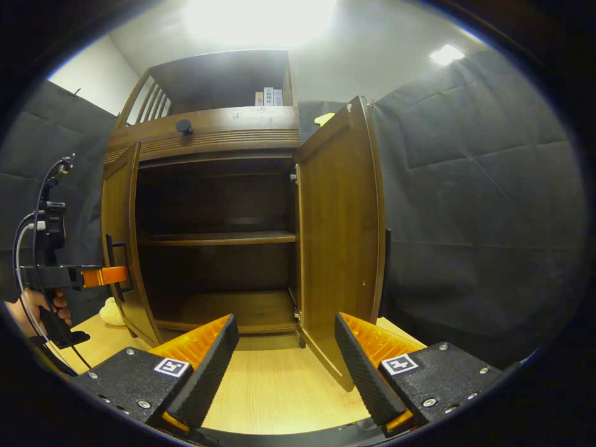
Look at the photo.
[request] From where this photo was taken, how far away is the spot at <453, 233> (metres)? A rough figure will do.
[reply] ~0.61 metres
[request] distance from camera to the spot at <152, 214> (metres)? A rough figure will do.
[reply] ~0.65 metres
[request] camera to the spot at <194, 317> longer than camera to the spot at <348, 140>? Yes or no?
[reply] Yes
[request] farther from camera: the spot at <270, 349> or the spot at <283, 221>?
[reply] The spot at <283, 221>
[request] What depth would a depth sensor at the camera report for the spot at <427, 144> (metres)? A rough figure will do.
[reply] ~0.72 metres
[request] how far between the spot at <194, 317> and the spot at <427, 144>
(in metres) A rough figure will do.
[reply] ~1.19 metres
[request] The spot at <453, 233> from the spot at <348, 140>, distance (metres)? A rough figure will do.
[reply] ~0.67 metres
